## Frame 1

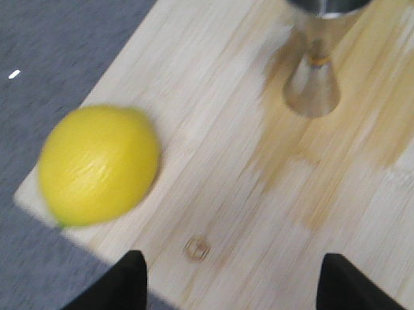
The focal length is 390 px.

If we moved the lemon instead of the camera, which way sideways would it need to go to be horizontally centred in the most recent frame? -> right
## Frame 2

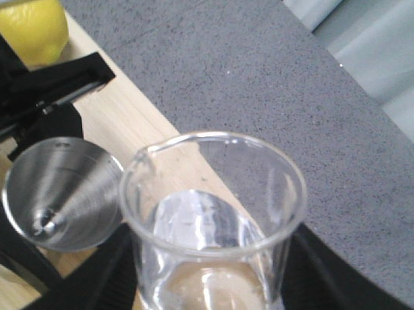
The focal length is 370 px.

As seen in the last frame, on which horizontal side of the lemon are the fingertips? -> right
